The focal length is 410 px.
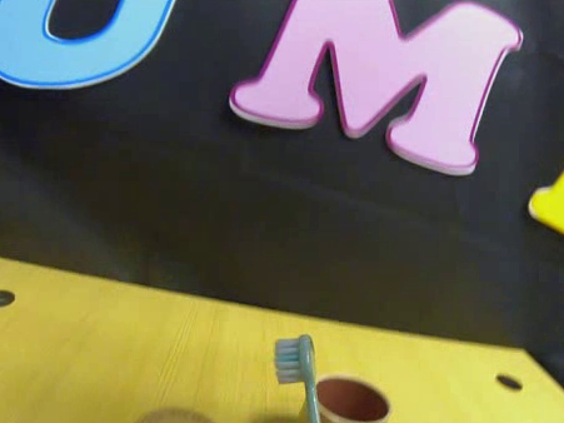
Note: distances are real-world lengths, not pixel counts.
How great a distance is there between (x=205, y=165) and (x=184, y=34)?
20.7 cm

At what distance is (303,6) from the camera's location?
1.497 ft

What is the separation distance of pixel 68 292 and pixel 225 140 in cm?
37.1

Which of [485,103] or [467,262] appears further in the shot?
[467,262]

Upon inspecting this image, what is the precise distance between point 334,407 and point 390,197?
347 millimetres

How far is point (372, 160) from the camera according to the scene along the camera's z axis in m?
0.54

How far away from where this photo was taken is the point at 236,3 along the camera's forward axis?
0.45m

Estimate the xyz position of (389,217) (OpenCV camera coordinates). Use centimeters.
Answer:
(15.8, 0.6, 57.9)

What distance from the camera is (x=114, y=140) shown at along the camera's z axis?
0.51 metres

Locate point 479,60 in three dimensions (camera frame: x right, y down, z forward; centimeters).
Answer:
(27.1, -26.6, 49.6)

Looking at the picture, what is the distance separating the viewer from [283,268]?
1.999 feet

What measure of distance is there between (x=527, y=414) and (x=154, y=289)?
68.1cm

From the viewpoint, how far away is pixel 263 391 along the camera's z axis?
44.6 cm

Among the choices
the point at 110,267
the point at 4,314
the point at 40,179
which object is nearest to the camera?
the point at 4,314

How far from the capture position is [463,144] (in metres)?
0.54

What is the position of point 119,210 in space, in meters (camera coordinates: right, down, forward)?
(-0.238, -0.011, 0.559)

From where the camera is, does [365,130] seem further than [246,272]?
No

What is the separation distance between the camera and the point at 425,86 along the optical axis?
50.8cm

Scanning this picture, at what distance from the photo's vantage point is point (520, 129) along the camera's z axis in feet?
1.75

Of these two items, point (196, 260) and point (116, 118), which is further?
point (196, 260)

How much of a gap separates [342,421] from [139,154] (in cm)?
44.5

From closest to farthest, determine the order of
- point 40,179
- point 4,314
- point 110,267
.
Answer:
point 4,314 < point 40,179 < point 110,267

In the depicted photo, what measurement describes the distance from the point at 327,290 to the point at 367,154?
255mm
